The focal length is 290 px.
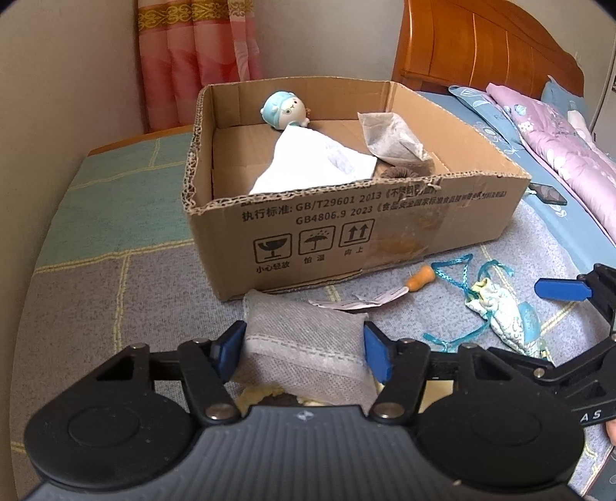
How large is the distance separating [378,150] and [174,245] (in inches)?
7.70

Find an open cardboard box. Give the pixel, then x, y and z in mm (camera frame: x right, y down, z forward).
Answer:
(385, 227), at (48, -18, 164)

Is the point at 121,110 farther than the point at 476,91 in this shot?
No

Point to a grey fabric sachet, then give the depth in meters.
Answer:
(308,347), 0.125 meters

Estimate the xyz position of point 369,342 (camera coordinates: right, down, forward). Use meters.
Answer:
(0.029, 0.037, 0.123)

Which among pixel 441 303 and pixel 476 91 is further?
pixel 476 91

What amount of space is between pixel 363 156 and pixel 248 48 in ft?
2.250

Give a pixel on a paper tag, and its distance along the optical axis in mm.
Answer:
(354, 303), 177 mm

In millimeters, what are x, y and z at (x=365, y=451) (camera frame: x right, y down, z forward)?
(12, 38, 47)

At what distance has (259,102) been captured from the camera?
30.4cm

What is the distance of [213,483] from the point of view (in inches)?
1.47

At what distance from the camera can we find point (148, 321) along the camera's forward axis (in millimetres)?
161

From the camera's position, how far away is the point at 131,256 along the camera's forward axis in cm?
19.4

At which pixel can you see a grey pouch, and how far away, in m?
(389,137), 0.231 m

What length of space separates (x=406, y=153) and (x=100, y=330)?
0.900 ft

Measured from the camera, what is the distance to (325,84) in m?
0.309

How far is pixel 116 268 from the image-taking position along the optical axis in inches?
7.32

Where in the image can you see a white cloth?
(316, 162)

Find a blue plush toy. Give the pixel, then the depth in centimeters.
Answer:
(283, 110), 28.1 centimeters

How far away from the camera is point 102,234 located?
0.677ft

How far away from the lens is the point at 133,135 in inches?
20.71

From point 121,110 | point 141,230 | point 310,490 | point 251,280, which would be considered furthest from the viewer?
point 121,110

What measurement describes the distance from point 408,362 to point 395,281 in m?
0.120
